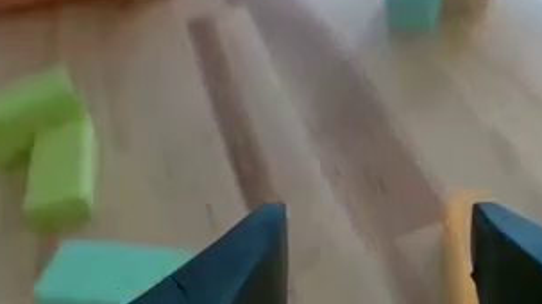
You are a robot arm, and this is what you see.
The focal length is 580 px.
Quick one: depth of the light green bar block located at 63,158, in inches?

Approximately 11.6in.

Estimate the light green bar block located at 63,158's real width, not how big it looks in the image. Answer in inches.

Approximately 1.3in.

